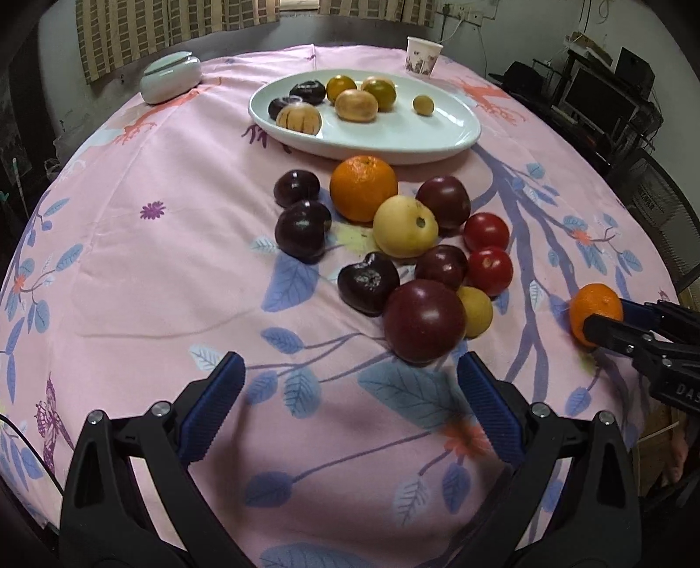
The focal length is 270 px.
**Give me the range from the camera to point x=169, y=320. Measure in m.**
about 0.133 metres

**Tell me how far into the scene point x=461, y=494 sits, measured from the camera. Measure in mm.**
about 77 millimetres

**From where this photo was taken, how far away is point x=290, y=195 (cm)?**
about 17.2 centimetres

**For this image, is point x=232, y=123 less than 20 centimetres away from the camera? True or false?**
false

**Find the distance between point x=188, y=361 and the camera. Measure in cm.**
about 12.2 centimetres

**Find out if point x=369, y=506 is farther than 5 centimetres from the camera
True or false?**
true

